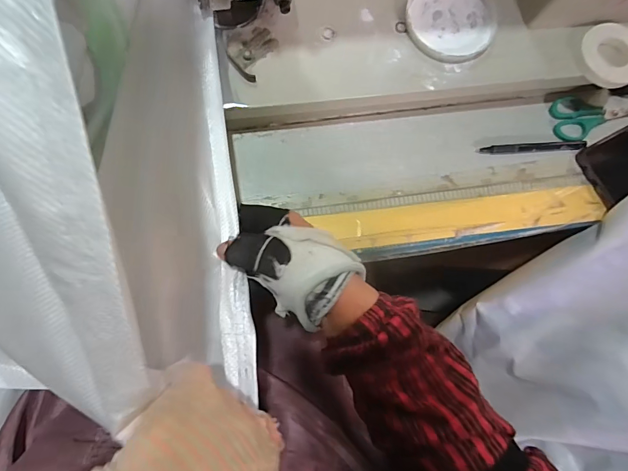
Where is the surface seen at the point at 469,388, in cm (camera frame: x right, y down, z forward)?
(11.1, 11.1, 28.4)

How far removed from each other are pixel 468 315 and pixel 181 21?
575 mm

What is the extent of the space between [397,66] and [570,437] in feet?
1.710

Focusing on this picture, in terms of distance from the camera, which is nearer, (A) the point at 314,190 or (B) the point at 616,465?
(A) the point at 314,190

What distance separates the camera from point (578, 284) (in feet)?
1.665

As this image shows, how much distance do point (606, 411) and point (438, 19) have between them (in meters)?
0.506

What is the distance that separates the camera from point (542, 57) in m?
0.407

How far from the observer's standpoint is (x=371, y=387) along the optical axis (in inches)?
10.83

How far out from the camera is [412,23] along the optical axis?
1.252 feet

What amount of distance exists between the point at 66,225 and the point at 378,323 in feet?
0.685

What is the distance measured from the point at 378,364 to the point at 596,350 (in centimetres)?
39.6

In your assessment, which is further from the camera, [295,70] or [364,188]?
[364,188]

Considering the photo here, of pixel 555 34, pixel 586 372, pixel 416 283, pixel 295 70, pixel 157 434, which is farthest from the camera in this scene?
pixel 416 283

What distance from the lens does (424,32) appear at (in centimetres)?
38.2

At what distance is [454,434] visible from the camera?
26.6 cm

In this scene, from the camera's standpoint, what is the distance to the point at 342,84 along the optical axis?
37.6 cm

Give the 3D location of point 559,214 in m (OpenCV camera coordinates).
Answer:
(0.271, -0.024, 0.446)

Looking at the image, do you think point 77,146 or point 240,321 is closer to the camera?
point 77,146

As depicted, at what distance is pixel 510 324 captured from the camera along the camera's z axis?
579 millimetres

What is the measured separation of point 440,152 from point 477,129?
1.93 inches

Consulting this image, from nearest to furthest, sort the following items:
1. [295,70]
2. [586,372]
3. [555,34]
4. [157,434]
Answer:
1. [157,434]
2. [295,70]
3. [555,34]
4. [586,372]

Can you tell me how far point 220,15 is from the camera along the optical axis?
363mm

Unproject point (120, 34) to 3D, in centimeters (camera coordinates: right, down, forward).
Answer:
(-18.3, -19.0, 34.3)
